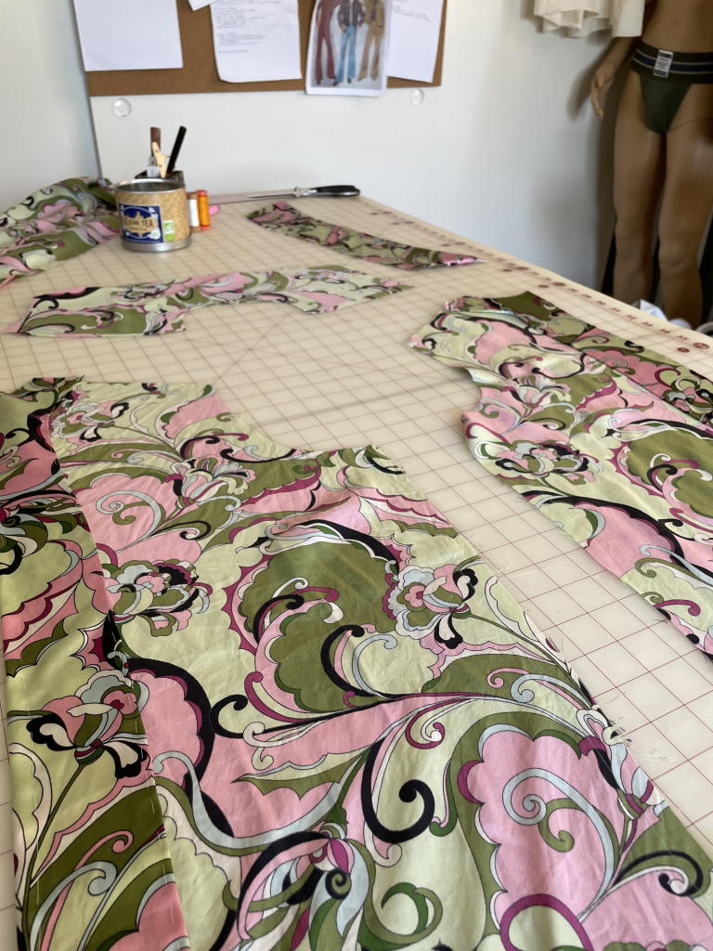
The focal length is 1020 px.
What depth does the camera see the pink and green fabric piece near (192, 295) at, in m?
1.052 metres, roughly.
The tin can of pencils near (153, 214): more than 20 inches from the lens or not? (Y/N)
Y.
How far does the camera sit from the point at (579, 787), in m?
That's 0.628 metres.
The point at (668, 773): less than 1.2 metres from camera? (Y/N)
Y.
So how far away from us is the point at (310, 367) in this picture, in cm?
Somewhere near 93.0 centimetres.
